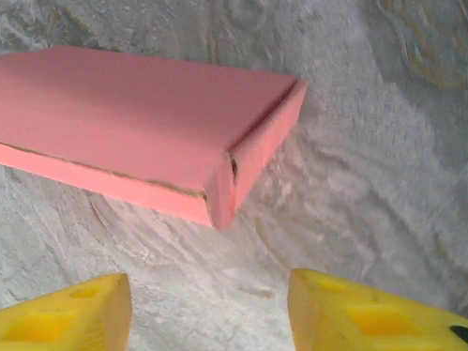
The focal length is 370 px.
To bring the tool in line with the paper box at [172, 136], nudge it left.
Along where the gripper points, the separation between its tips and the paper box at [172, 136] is 5.3 cm.
